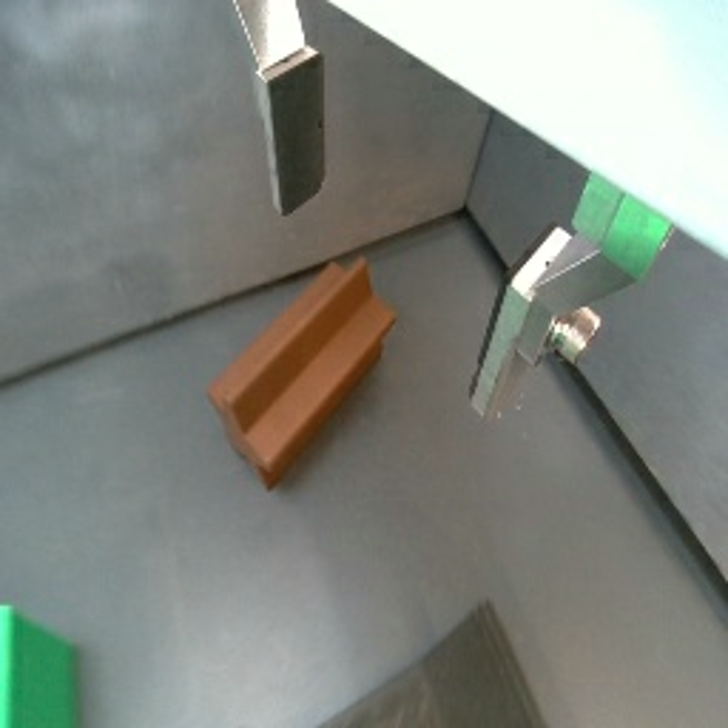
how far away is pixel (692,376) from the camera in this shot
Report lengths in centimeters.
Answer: Estimated at 23.4 cm.
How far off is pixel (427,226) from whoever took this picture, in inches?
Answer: Maybe 13.8 in.
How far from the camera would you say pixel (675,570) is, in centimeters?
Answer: Roughly 22.5 cm from the viewpoint.
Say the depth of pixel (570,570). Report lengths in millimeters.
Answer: Maybe 226 mm.
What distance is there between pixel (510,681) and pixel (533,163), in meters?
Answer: Best guess: 0.255 m.
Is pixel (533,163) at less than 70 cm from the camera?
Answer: yes
